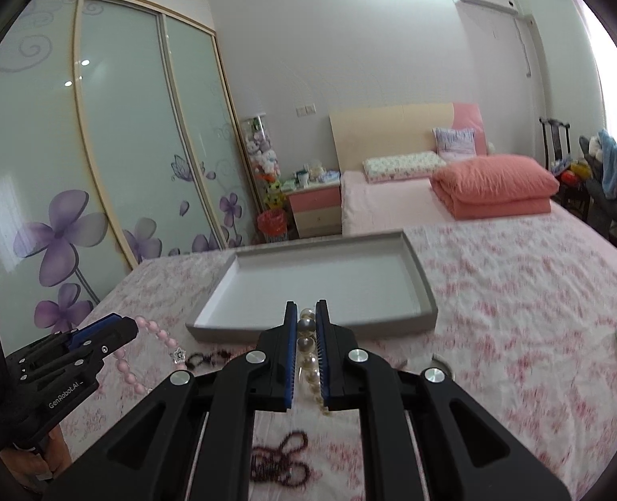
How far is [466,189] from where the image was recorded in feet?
3.134

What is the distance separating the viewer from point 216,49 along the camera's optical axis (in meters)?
1.684

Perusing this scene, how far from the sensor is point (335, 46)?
5.382ft

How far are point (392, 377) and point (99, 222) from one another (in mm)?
1134

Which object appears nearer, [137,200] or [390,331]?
[390,331]

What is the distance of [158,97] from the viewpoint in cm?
110.6

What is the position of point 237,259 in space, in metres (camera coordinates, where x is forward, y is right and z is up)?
(0.475, -0.140, -0.018)

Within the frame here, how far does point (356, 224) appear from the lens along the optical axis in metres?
1.253

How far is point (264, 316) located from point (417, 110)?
220.8 cm

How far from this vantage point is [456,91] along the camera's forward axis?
5.407 feet

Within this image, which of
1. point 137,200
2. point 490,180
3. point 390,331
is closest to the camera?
point 390,331

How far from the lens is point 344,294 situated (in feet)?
1.143

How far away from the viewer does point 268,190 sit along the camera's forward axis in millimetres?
2192

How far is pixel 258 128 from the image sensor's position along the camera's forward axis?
1.943 meters

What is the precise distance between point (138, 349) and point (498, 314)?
1.745ft

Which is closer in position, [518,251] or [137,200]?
[518,251]

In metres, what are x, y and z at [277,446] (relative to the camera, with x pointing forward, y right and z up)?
(0.173, -0.028, -0.180)

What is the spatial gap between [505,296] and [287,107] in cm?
225.9

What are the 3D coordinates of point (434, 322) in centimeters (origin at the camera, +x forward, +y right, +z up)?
(24.3, 14.1, -8.2)

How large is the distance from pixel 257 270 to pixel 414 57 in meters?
2.349

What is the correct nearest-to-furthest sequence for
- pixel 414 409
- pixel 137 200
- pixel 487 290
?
1. pixel 414 409
2. pixel 487 290
3. pixel 137 200

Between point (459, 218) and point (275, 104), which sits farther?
point (275, 104)

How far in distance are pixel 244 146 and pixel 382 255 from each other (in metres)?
2.208
